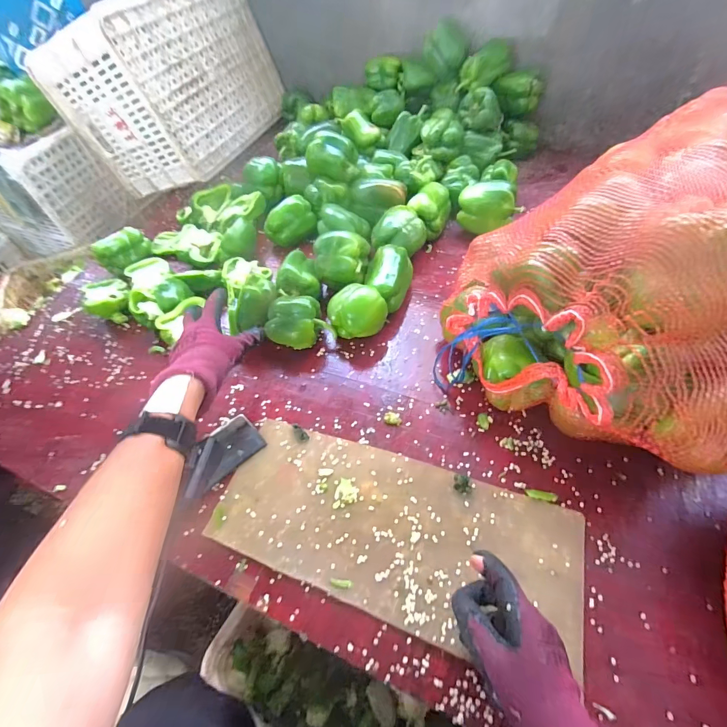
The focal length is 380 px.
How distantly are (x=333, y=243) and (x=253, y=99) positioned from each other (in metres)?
0.646

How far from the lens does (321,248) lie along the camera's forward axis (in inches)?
25.59

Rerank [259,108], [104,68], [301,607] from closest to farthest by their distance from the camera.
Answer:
1. [301,607]
2. [104,68]
3. [259,108]

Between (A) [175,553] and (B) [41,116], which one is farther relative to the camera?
(B) [41,116]

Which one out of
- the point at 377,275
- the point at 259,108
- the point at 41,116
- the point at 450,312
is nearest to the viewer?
the point at 450,312

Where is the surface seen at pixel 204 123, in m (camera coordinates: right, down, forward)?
(-0.369, -0.557, 0.870)

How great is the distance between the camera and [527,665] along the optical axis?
0.292m

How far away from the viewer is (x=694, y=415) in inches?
13.87

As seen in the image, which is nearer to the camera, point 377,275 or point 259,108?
point 377,275

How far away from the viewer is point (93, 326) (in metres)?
0.684

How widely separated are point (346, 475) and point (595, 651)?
1.027ft

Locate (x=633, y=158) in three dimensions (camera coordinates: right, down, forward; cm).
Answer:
(32.9, -24.9, 45.8)

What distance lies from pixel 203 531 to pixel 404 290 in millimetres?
469

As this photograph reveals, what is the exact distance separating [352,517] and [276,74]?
116.3cm

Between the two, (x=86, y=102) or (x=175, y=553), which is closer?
(x=175, y=553)

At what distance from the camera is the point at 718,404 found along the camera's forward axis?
343 millimetres

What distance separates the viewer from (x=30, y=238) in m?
0.933

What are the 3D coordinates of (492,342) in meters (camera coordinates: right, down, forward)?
(0.178, -0.028, 0.519)

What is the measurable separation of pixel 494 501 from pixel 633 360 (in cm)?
22.6

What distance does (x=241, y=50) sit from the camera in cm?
94.0

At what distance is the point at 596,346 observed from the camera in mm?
384

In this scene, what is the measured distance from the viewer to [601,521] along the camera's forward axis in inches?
17.46

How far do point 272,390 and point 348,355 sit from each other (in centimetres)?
13.5
